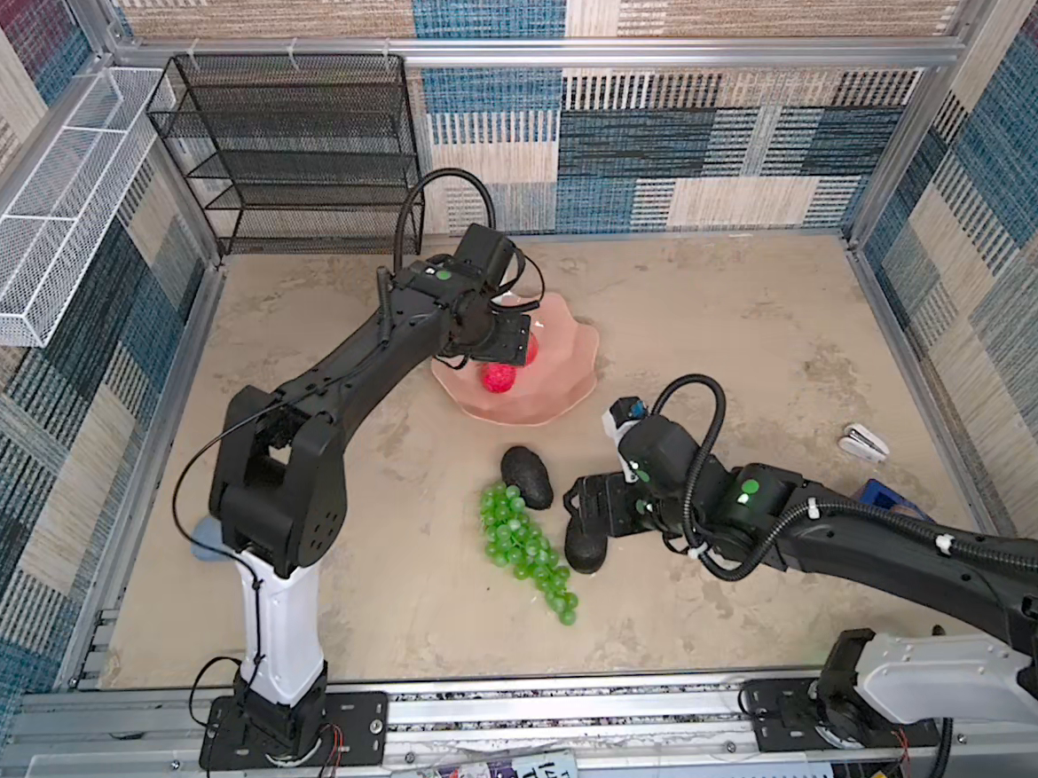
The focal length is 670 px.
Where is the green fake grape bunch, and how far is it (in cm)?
(511, 538), 84.2 cm
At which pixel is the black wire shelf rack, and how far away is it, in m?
(275, 154), 1.124 m
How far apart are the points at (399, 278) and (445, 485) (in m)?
0.386
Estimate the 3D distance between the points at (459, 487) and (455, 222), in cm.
51.3
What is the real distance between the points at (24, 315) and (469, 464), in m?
0.544
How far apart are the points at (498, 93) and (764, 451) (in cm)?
66.8
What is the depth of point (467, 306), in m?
0.666
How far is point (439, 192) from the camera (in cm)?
120.1
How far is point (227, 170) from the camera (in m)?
1.112
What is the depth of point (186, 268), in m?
1.212
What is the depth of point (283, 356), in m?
1.078
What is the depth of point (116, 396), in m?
0.971
